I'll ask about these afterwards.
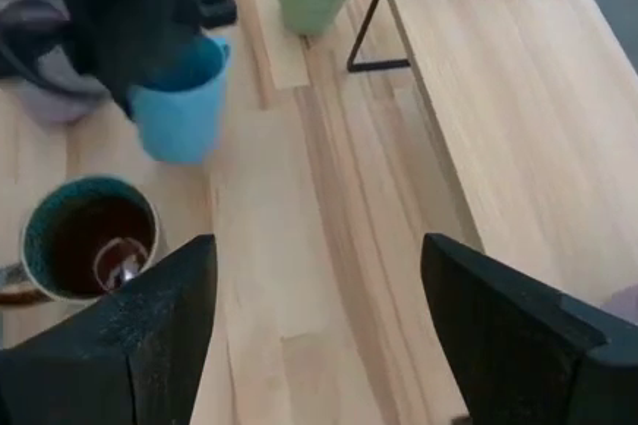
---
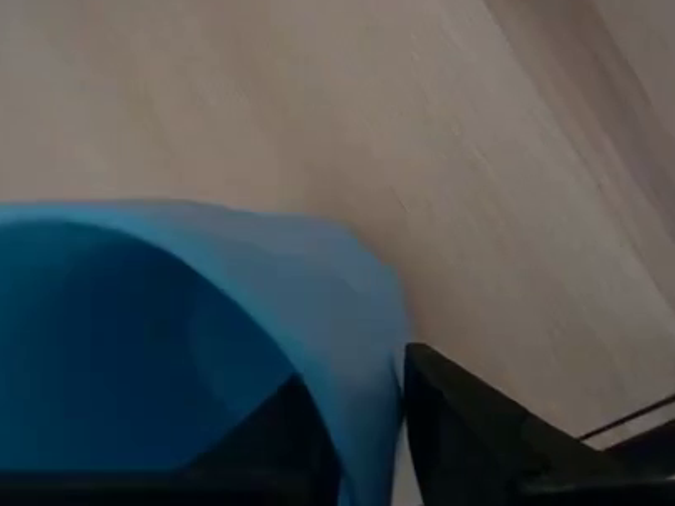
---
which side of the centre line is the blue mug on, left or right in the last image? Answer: Left.
